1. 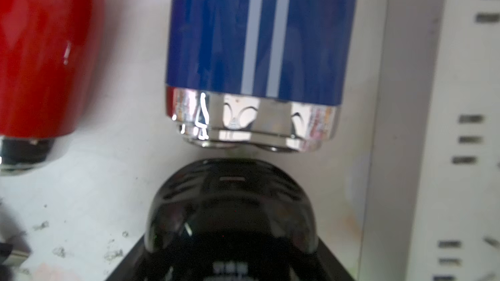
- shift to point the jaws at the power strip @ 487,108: Right: 3.1 in, up: 2.2 in.
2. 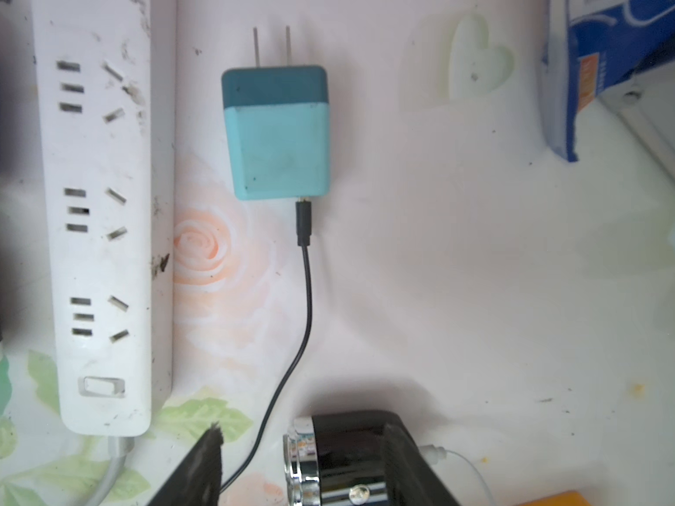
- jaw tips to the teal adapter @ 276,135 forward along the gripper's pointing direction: 2.6 in.
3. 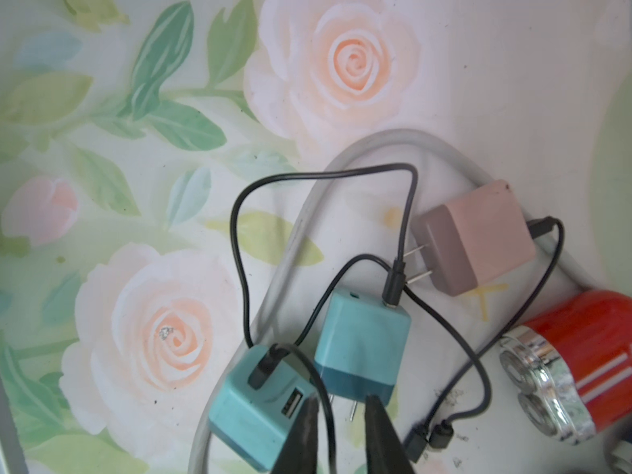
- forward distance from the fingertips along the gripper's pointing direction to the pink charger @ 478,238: 2.1 in.
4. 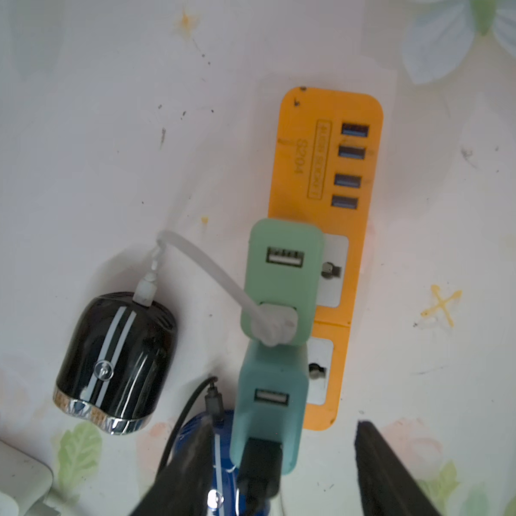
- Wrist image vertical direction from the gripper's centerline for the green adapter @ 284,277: Up.
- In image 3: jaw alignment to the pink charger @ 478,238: Right: 2.4 in, up: 1.5 in.
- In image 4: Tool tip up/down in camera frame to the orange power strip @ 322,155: Up.
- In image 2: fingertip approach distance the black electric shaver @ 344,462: 1.1 in.
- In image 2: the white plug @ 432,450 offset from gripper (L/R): Right: 3.1 in.
